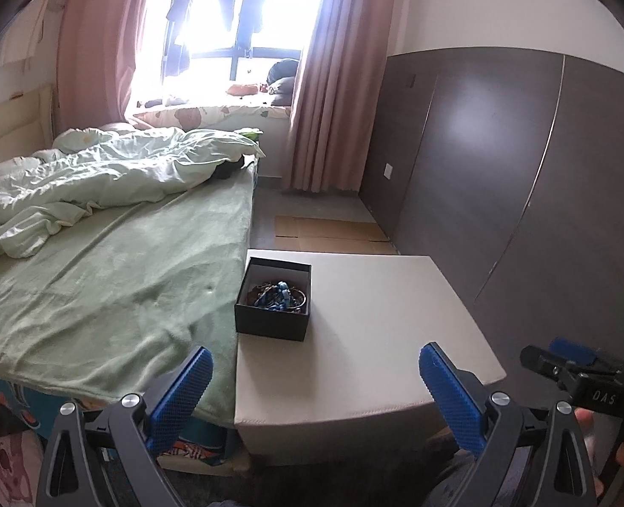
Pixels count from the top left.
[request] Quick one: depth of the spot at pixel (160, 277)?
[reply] 43.1 centimeters
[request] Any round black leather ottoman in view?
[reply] no
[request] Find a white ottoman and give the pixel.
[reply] (385, 320)
